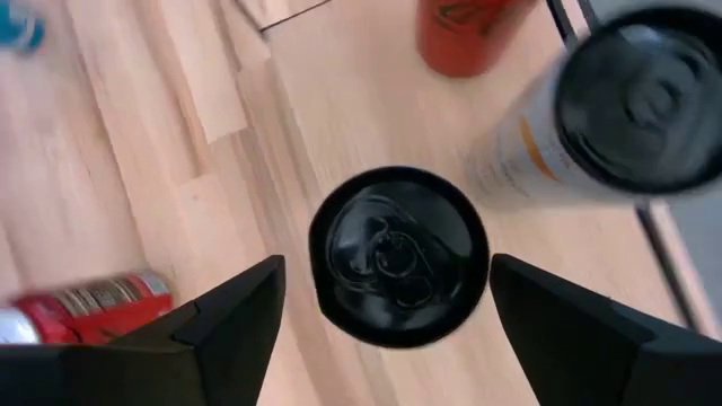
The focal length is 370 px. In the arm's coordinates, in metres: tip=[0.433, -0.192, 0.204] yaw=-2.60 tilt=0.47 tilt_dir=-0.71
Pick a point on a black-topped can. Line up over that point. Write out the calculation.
Black-topped can: at (398, 256)
Going straight down, the gripper lands at: (393, 266)
Offset right in the picture ≈ 0.002 m
Offset up in the picture ≈ 0.003 m
Picture right, in the arm's axes = (cos(yaw), sin(yaw)) = (cos(-2.60), sin(-2.60)) = (-0.857, -0.516)
Picture up, in the arm's axes = (-sin(yaw), cos(yaw)) = (0.516, -0.857)
Move = offset right × picture right + offset up × picture up = 0.002 × (-0.857, -0.516) + 0.003 × (0.516, -0.857) = (0.000, -0.004) m
Goal = tip + move = (0.433, -0.192) + (0.000, -0.004) = (0.433, -0.196) m
Distance to move = √(0.000² + (-0.004)²) = 0.004 m
Lined up to begin with (within 0.02 m)? 0.004 < 0.02, so yes
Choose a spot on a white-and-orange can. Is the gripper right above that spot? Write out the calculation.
White-and-orange can: at (644, 96)
Going straight down, the gripper lands at: (393, 266)
Offset right in the picture ≈ 0.070 m
Offset up in the picture ≈ 0.048 m
Picture right, in the arm's axes = (cos(yaw), sin(yaw)) = (cos(-2.60), sin(-2.60)) = (-0.857, -0.516)
Picture up, in the arm's axes = (-sin(yaw), cos(yaw)) = (0.516, -0.857)
Move = offset right × picture right + offset up × picture up = 0.070 × (-0.857, -0.516) + 0.048 × (0.516, -0.857) = (-0.035, -0.077) m
Goal = tip + move = (0.433, -0.192) + (-0.035, -0.077) = (0.398, -0.269) m
Distance to move = √((-0.035)² + (-0.077)²) = 0.085 m
Lined up (within 0.02 m)? 0.085 ≥ 0.02, so no
